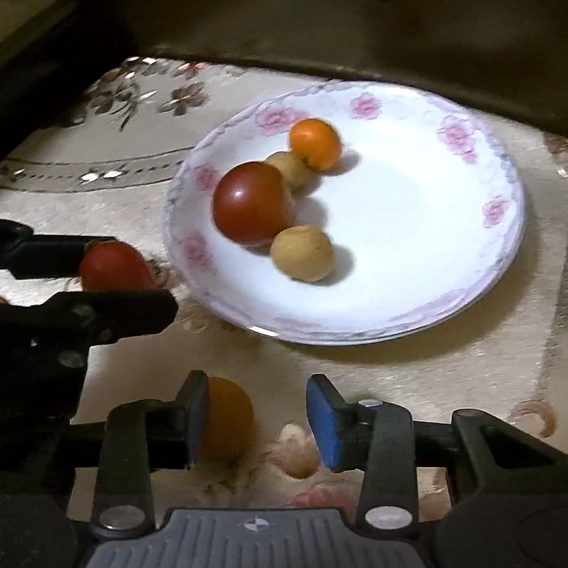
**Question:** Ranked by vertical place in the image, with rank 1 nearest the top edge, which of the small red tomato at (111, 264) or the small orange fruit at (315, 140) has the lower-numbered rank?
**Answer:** The small orange fruit

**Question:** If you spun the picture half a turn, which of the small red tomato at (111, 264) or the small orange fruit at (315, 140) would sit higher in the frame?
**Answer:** The small red tomato

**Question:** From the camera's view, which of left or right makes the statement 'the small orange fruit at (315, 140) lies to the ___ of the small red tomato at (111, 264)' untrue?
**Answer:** Left

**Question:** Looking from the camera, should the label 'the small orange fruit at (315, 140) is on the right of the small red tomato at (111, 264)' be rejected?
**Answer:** No

